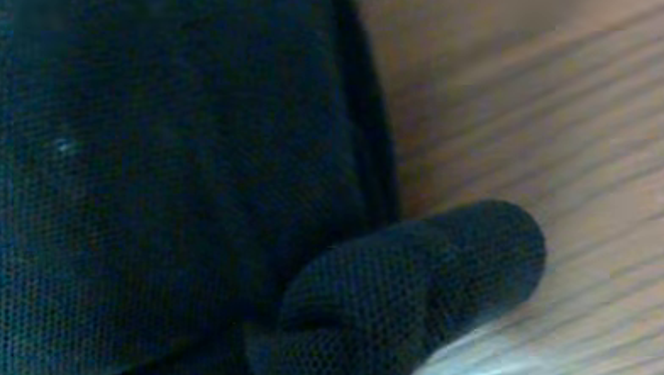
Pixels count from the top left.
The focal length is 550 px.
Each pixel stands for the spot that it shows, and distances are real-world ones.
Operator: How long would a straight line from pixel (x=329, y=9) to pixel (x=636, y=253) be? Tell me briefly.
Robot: About 64 mm, straight-line.
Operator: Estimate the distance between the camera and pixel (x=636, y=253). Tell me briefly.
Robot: 91 mm.
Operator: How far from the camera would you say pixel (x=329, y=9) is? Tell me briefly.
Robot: 89 mm.
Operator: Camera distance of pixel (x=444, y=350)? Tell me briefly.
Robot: Looks like 93 mm.
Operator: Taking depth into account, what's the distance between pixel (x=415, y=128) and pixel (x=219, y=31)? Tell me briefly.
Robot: Best guess: 35 mm.
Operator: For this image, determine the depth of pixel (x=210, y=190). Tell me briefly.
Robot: Depth: 91 mm.
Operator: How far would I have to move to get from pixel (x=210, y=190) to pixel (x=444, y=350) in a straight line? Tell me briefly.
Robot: About 48 mm, straight-line.
